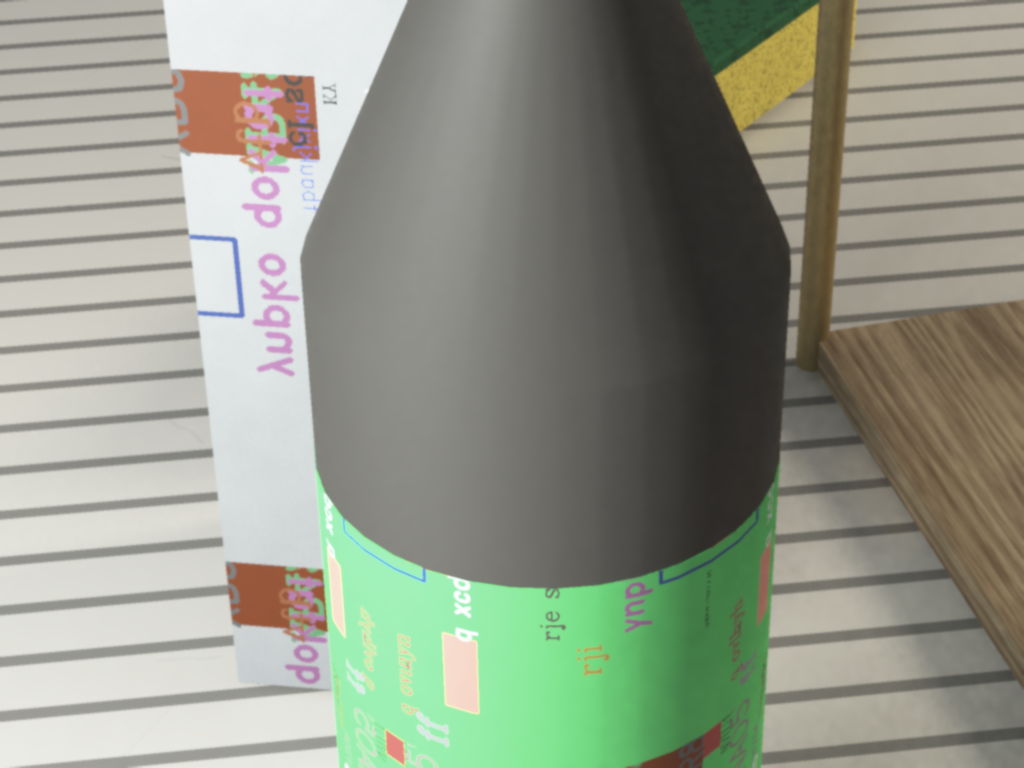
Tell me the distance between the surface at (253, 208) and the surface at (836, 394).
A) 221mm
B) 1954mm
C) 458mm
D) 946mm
A
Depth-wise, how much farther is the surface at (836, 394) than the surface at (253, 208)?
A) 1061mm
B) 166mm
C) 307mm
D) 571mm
B
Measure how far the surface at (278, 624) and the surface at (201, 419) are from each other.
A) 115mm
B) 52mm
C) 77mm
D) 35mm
A
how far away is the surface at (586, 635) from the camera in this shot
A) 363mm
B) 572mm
A
